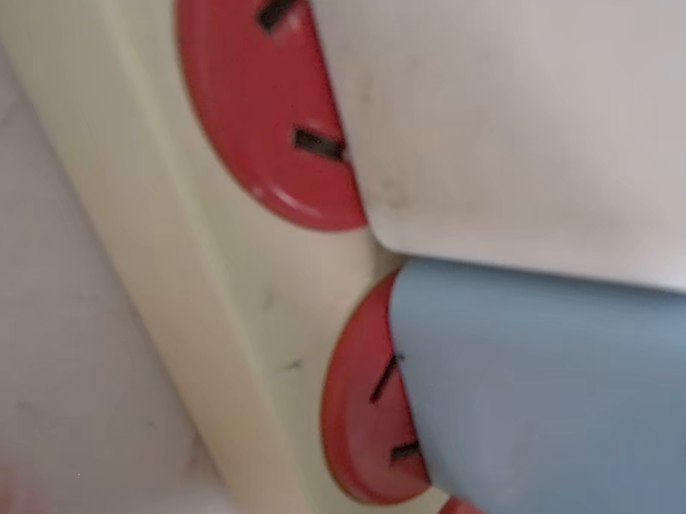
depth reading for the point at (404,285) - 6.8 cm
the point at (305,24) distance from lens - 6.2 cm
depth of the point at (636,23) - 3.9 cm
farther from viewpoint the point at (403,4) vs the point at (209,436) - the point at (209,436)
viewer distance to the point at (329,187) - 6.4 cm
